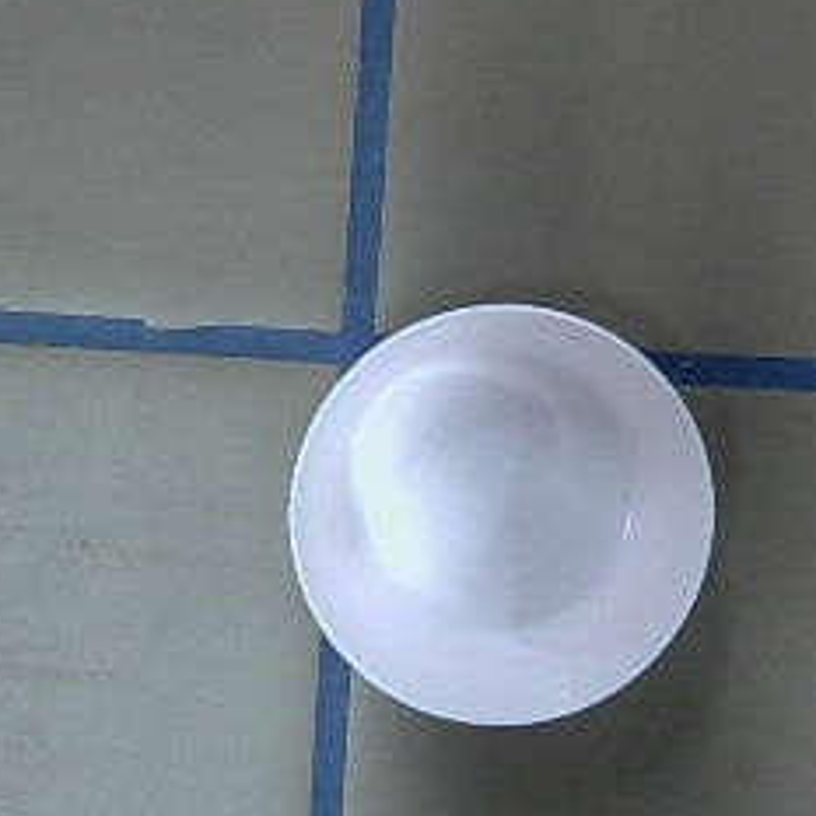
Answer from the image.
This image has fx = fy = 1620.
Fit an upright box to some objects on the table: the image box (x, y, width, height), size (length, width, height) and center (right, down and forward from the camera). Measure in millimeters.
white plate: [291, 305, 423, 420], [118, 117, 36], [27, 30, 482] mm

